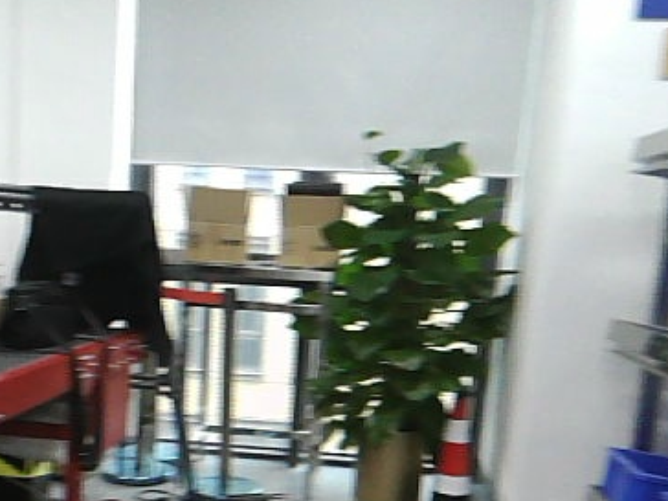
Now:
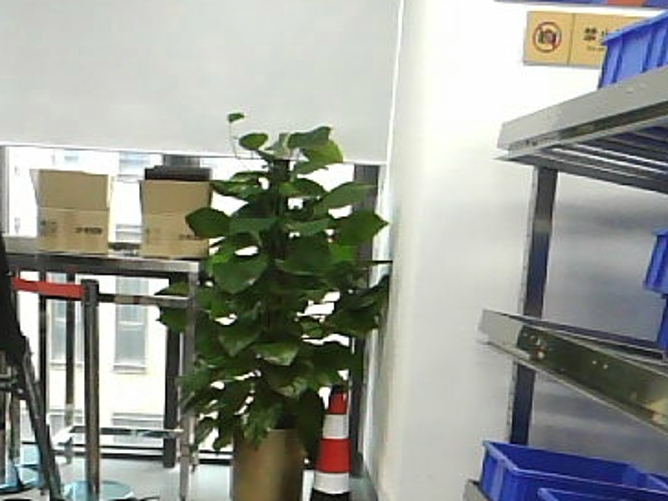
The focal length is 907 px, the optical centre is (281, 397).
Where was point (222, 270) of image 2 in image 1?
[354, 280]
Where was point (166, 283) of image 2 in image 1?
[299, 292]
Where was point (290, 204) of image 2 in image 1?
[421, 217]
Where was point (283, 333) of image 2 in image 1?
[409, 339]
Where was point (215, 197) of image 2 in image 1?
[349, 210]
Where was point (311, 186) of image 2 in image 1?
[440, 199]
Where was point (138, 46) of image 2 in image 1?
[281, 70]
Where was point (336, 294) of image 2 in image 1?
[462, 303]
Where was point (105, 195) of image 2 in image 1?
[246, 209]
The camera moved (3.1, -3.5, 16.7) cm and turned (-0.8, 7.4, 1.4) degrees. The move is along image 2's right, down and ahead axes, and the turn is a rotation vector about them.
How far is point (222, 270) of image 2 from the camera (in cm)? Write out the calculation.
In image 1: (354, 280)
Lens distortion: small
Without the rotation = (354, 280) rotated by (0.8, -7.4, -1.4) degrees = (234, 267)
Disparity in x = 234 - 222 = 12 px
Pixels from centre = 234 - 281 = -47 px
Depth = (focal length * move right - pixels from centre * move ahead) / disparity = (907 * 3.1 - (-47) * 16.7) / 12 = (2811.7 - (-784.9)) / 12 = 3596.6 / 12 = 299.7 cm
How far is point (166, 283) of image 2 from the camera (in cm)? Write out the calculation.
In image 1: (299, 292)
Lens distortion: small
Without the rotation = (299, 292) rotated by (0.8, -7.4, -1.4) degrees = (179, 279)
Disparity in x = 179 - 166 = 13 px
Pixels from centre = 179 - 281 = -102 px
Depth = (focal length * move right - pixels from centre * move ahead) / disparity = (907 * 3.1 - (-102) * 16.7) / 13 = (2811.7 - (-1703.4)) / 13 = 4515.1 / 13 = 347.3 cm
